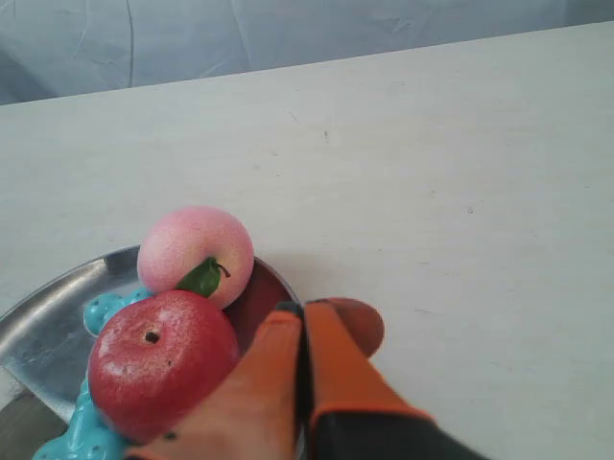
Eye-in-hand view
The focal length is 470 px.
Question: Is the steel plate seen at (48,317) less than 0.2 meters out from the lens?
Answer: Nope.

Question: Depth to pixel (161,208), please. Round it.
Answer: I'd say 0.47 meters.

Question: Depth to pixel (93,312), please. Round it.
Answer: It's roughly 0.33 meters from the lens.

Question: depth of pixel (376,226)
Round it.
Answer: I'd say 0.39 meters.

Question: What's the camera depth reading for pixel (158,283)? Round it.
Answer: 0.30 meters.

